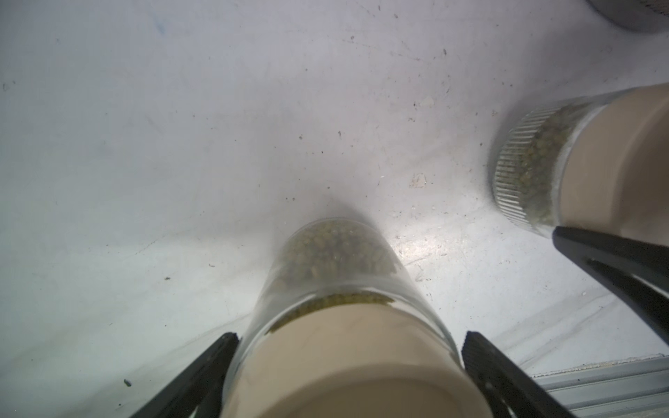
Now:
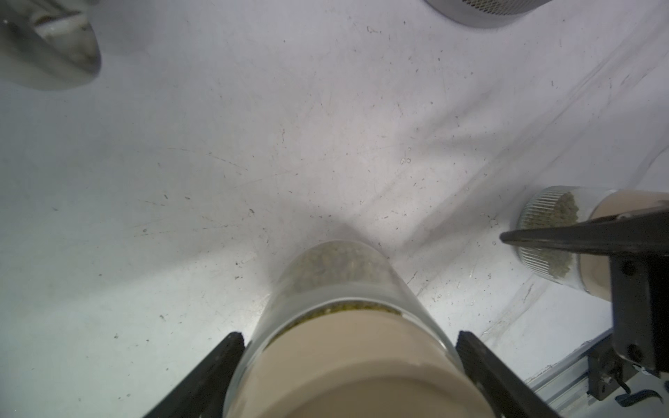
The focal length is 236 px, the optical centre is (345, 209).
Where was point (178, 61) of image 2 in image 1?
out of view
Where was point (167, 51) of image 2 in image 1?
out of view
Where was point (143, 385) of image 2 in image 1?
[307, 194]
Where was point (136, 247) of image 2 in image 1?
[343, 52]
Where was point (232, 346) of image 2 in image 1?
on the gripper
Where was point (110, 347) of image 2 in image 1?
[295, 145]
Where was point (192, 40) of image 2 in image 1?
out of view
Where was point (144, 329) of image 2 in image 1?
[324, 139]
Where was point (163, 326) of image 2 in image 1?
[339, 144]
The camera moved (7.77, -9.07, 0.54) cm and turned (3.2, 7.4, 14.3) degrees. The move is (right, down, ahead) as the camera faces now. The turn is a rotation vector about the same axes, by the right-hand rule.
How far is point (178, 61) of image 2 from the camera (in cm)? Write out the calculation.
Same point in image 1: out of view, so can't triangulate
Estimated depth: about 12.3 cm
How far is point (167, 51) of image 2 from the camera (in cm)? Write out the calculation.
Same point in image 1: out of view, so can't triangulate
Estimated depth: about 12.1 cm
